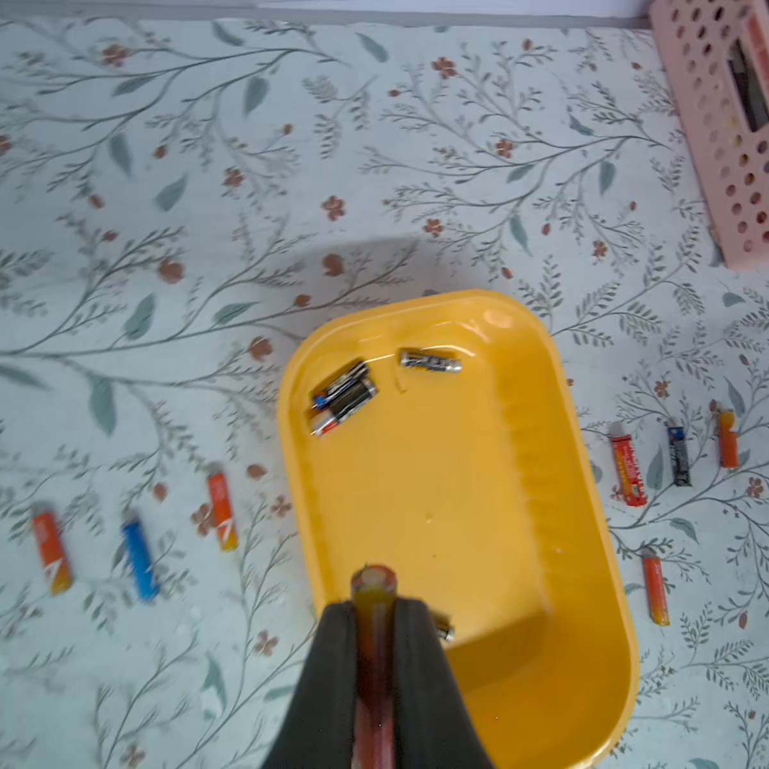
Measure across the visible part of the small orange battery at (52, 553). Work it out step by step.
Real size ≈ 4.5 cm
Edge pixels: (40, 509), (63, 591)
Size in pixels = √((63 − 40)² + (591 − 509)²) = 85 px
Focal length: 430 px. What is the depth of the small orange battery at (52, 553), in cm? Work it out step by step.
Distance from the camera = focal length × real size ÷ size in pixels = 430 × 4.5 ÷ 85 = 22.8 cm
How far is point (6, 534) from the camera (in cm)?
24.2
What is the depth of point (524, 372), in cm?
27.7
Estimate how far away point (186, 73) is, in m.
0.29
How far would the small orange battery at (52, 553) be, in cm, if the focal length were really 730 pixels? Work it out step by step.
Distance from the camera = focal length × real size ÷ size in pixels = 730 × 4.5 ÷ 85 = 38.6 cm
